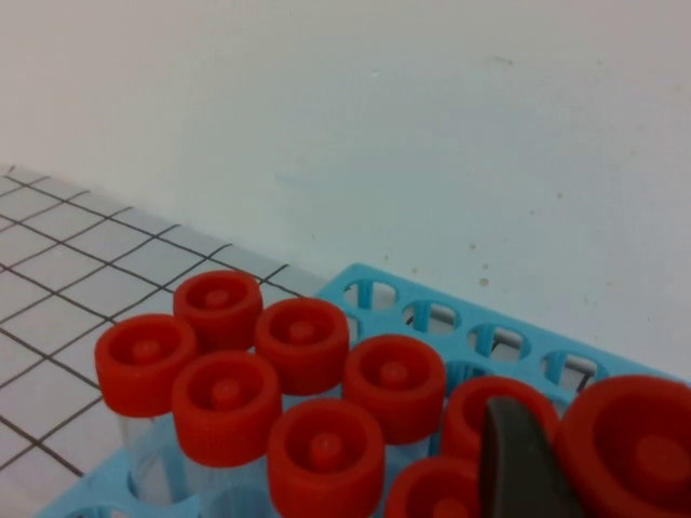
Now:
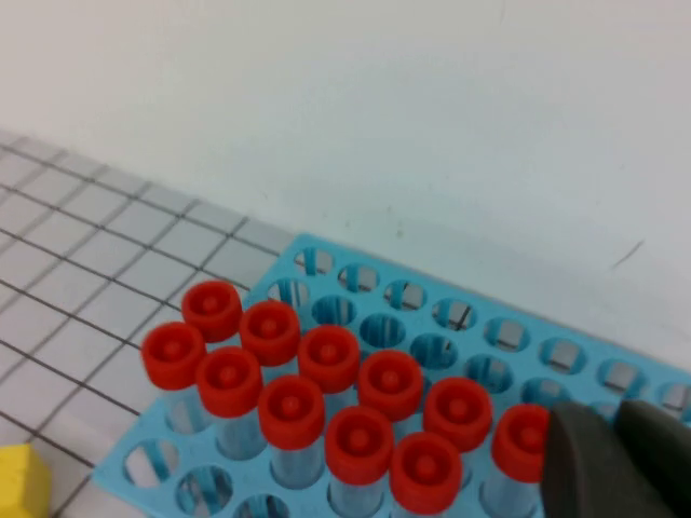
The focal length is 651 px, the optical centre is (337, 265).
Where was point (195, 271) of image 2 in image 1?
hidden
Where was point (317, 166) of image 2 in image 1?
[380, 186]
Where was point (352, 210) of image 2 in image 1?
[421, 246]
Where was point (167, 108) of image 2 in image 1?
[204, 123]
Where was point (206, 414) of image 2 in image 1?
[189, 473]
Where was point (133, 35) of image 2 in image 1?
[173, 31]
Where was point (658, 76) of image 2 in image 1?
out of view
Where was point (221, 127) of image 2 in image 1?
[265, 142]
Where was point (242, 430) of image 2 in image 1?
[241, 495]
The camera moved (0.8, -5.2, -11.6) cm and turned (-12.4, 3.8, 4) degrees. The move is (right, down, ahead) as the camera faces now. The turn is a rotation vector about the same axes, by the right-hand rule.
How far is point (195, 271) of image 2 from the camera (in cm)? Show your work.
Same point in image 1: hidden, so can't triangulate
Depth by eye ≈ 50.1 cm
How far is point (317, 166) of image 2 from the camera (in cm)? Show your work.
Same point in image 1: (380, 186)
Lens distortion: small
Without the rotation = (380, 186) rotated by (12.4, -3.8, -4) degrees = (327, 36)
Disparity in y = 36 - 166 = -130 px
Pixels from centre = 36 - 265 = -229 px
Depth = (focal length * move down - pixels from centre * move ahead) / disparity = (651 * (-5.2) - (-229) * (-11.6)) / (-130) = (-3385.2 - 2656.4) / (-130) = -6041.6 / (-130) = 46.5 cm
